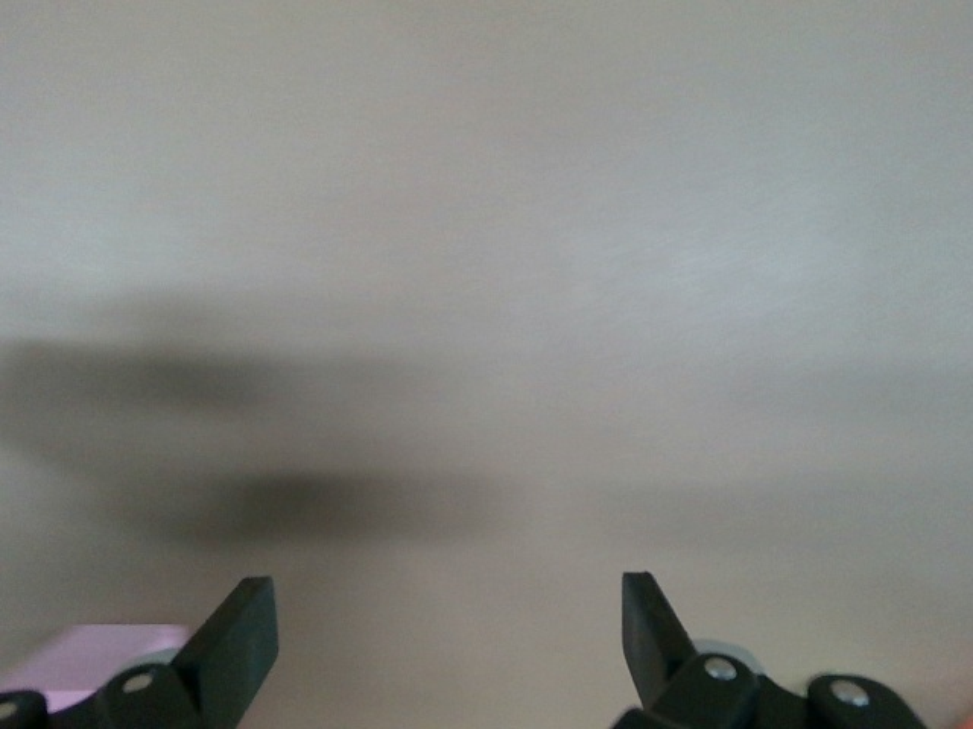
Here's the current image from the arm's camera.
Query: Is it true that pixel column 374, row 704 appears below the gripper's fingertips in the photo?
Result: yes
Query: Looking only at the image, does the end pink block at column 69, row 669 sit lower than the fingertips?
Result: yes
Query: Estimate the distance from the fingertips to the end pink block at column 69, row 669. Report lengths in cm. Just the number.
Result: 29.5
